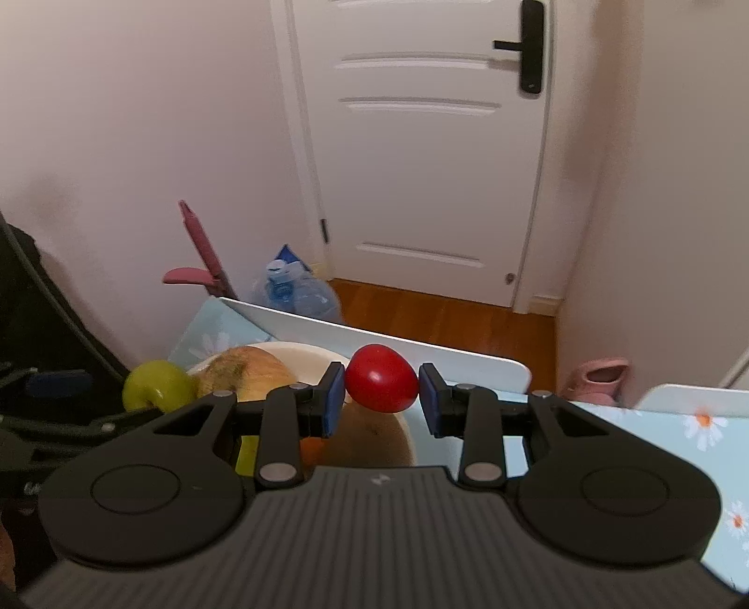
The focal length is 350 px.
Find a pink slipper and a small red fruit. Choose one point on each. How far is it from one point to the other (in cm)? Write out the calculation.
Pink slipper: at (599, 377), depth: about 56.5 cm
Small red fruit: at (382, 378), depth: about 13.2 cm
Offset across the image: about 44.4 cm
Depth offset = 56.5 - 13.2 = 43.3 cm
Distance = sqrt(offset across the image^2 + depth offset^2) = sqrt(44.4^2 + 43.3^2) = 62.0 cm
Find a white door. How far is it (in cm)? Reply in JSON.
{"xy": [422, 164], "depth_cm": 104.1}
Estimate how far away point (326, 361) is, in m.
0.25
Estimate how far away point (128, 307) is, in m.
0.62
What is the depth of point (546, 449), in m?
0.07
